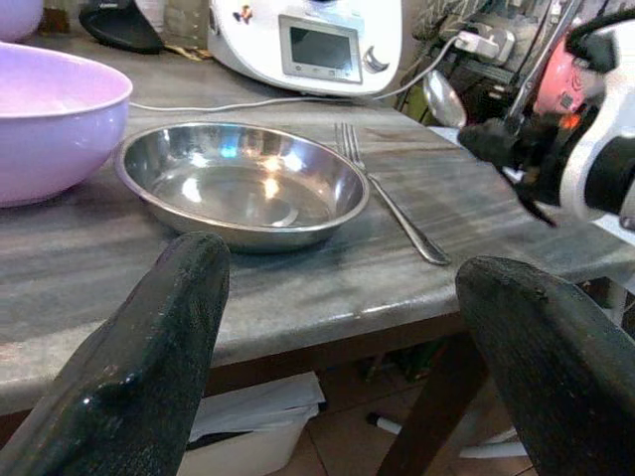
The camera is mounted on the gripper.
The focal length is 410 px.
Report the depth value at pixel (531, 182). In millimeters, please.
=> 254 millimeters.
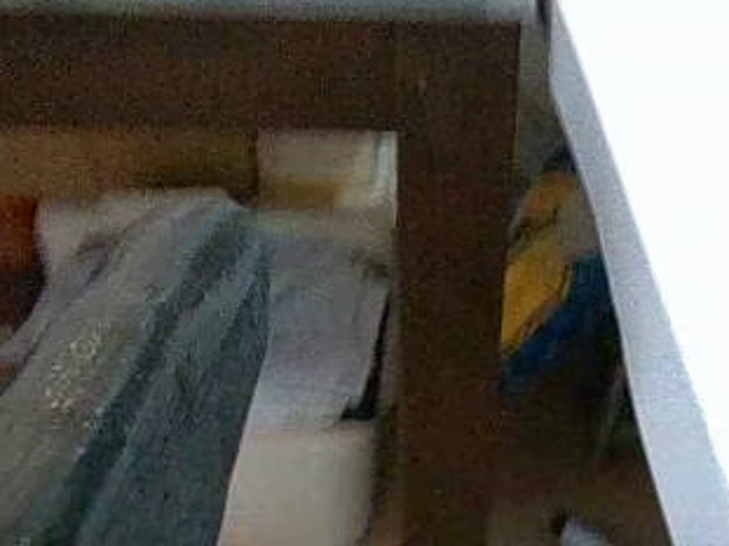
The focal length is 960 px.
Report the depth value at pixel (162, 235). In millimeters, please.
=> 92 millimeters.
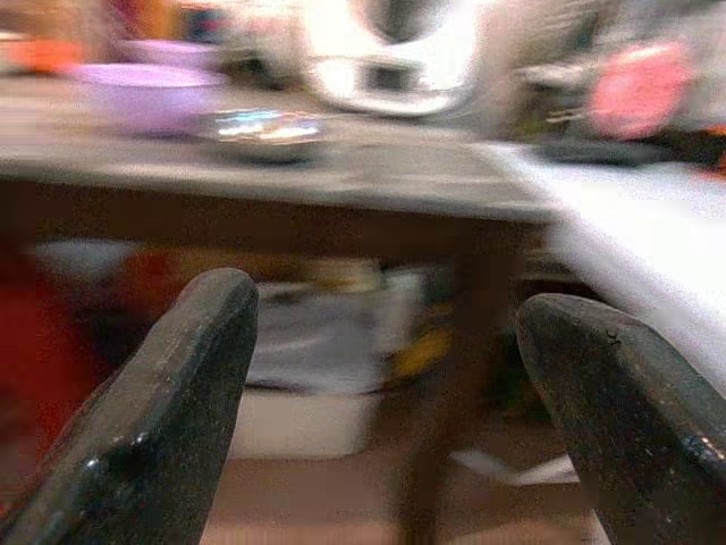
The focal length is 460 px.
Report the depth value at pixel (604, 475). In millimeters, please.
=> 75 millimeters.
